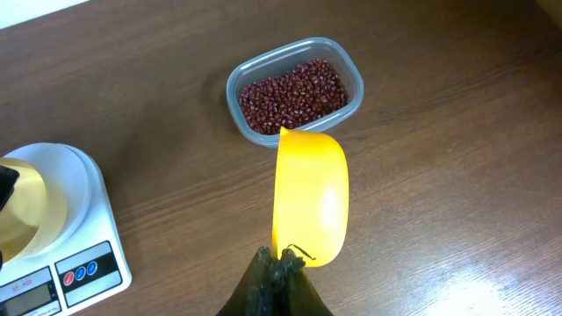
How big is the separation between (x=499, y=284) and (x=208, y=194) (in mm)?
375

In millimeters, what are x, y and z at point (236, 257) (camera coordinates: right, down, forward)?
(-52, 125, 355)

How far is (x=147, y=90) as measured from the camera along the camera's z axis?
0.435 m

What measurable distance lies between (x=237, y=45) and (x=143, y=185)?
0.850 feet

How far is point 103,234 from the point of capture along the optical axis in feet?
1.137

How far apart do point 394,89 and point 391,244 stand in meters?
0.225

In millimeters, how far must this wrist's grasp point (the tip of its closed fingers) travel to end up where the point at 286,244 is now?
6

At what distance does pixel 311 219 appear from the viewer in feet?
0.313

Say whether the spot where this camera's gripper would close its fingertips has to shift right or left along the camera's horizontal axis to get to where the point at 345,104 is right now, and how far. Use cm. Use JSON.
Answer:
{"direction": "right", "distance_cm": 8.7}

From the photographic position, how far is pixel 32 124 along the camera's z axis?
1.384ft

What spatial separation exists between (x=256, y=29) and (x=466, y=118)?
1.145 ft

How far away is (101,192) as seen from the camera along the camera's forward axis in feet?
1.195

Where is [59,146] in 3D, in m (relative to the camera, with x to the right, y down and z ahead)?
(-0.286, -0.015, 0.368)

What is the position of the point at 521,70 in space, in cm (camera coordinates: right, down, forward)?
(37.0, -13.3, 43.1)

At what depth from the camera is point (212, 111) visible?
0.421m

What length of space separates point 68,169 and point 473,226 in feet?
1.700

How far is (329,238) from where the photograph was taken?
0.317 feet

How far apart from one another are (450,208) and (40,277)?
512 mm

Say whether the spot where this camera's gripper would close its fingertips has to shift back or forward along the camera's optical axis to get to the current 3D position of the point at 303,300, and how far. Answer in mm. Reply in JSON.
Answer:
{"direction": "back", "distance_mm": 34}

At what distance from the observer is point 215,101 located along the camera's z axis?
0.426 meters

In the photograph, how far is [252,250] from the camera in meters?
0.357

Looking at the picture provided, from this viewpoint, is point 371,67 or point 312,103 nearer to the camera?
point 312,103

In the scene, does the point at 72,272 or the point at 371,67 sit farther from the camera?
the point at 371,67

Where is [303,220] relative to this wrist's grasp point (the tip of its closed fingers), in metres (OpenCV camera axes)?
(0.009, -0.014, 0.001)

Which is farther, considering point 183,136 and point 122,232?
point 183,136
